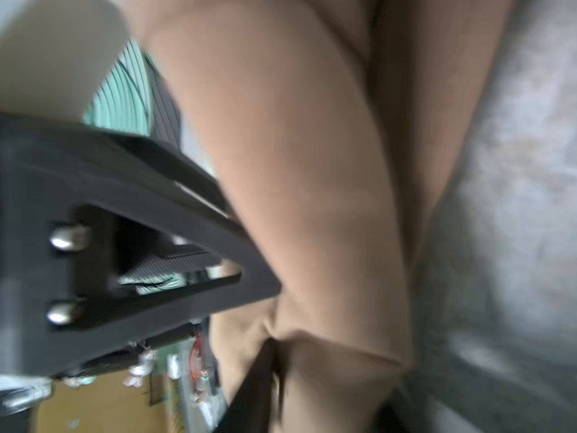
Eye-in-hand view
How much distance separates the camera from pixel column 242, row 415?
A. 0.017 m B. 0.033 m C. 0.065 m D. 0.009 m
C
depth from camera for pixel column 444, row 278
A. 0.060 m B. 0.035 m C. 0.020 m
A
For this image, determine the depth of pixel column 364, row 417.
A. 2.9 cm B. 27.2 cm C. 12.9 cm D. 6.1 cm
D
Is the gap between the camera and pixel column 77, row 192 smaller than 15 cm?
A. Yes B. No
A
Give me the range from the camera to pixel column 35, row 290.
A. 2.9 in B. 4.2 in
A
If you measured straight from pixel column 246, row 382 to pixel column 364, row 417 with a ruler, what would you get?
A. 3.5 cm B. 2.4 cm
A
